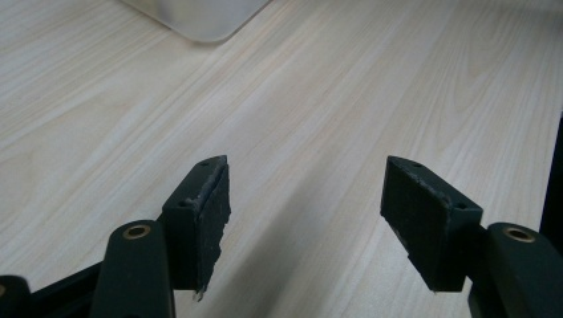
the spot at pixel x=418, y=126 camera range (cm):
19.2
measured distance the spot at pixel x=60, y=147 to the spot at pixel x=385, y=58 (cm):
21.8
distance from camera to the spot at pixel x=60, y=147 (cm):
15.3
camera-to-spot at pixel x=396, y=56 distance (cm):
21.9
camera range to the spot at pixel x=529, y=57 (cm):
24.0
